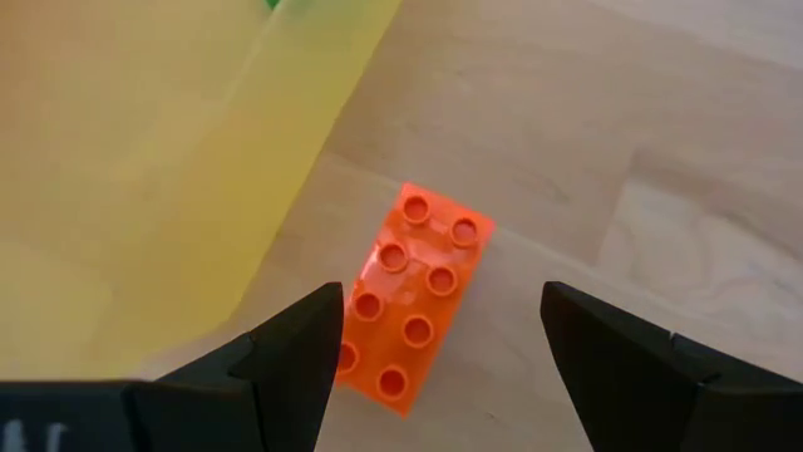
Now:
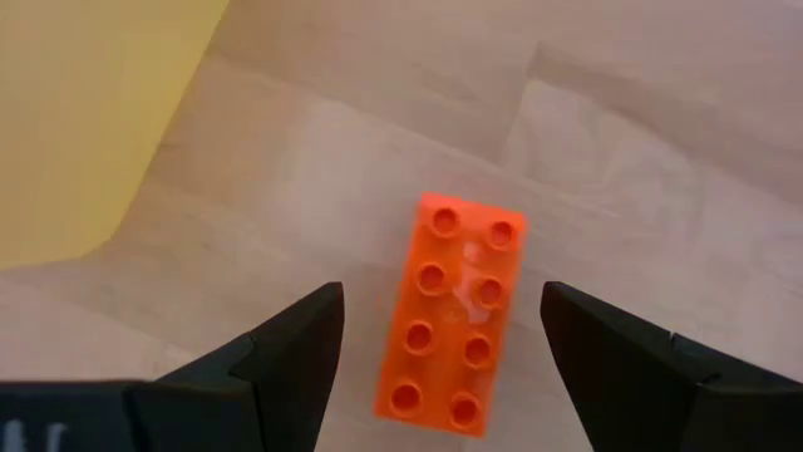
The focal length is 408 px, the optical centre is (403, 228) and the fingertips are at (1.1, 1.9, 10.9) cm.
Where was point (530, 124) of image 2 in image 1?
[629, 228]
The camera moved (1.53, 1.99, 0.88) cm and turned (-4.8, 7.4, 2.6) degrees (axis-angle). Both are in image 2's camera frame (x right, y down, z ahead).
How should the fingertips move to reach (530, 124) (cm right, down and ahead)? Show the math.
In image 1: (629, 228)
Lens distortion: small
Without the rotation = (629, 228) rotated by (4.8, -7.4, -2.6) degrees = (564, 186)
Parallax in y = 186 - 124 = 62 px
Pixels from centre = 186 - 228 = -42 px
Depth = (focal length × move down - pixels from centre × move ahead) / parallax = (408 × 1.99 - (-42) × 0.88) / 62 = (811.92 - (-36.96)) / 62 = 848.88 / 62 = 13.7 cm
Right of the camera = (x - centre x) × depth / focal length = (530 - 403) × 13.7 / 408 = 4.3 cm
Down from the camera = (y - centre y) × depth / focal length = (124 - 228) × 13.7 / 408 = -3.5 cm
From the fingertips = (right, down, depth) - fingertips = (4.3, -3.5, 13.7) - (1.1, 1.9, 10.9) = (3.2, -5.4, 2.8) cm
If I closed now, would that point be between the fingertips? no
